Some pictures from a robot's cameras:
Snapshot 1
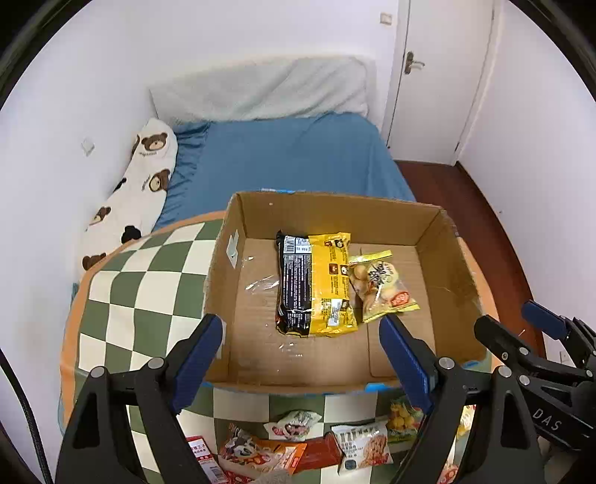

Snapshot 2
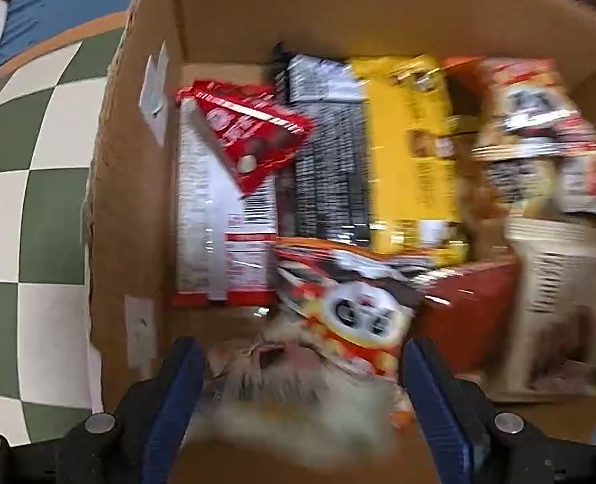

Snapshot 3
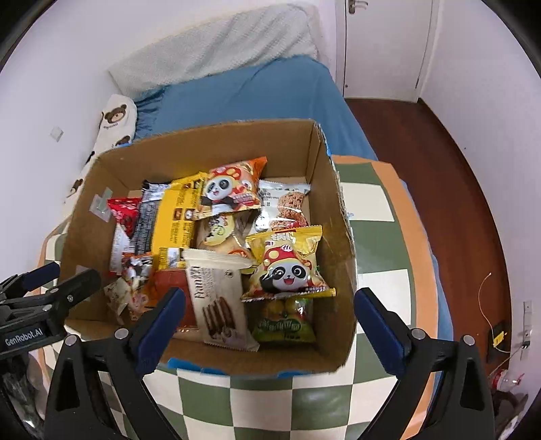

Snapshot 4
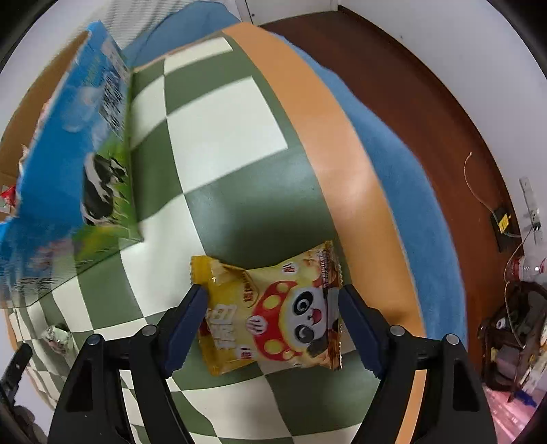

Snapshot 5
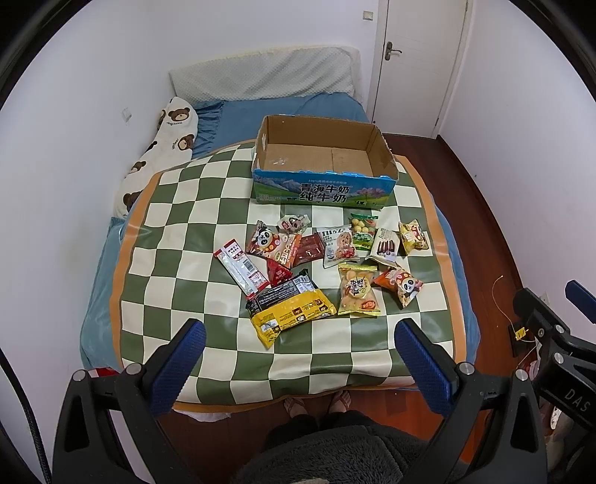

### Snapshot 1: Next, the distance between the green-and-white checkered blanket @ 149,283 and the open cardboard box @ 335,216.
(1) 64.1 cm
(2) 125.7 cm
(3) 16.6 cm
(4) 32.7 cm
4

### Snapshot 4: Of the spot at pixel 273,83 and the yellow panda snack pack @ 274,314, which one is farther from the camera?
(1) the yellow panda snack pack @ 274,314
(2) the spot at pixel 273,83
2

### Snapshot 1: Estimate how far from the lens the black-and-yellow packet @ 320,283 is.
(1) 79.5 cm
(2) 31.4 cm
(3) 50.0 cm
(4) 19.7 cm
2

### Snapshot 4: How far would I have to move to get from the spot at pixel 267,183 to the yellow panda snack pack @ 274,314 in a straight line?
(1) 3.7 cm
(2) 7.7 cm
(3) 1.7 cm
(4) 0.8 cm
2

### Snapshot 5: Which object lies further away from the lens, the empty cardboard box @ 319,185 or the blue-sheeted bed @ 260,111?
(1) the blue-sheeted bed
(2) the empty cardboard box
1

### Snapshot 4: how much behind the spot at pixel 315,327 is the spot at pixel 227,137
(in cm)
2.4 cm.

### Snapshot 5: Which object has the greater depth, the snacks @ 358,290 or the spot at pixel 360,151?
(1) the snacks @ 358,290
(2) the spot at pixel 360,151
2

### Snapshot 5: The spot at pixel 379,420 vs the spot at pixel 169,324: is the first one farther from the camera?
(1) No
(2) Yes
2

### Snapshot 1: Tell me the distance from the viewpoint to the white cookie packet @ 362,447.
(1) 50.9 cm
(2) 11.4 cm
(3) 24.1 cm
3

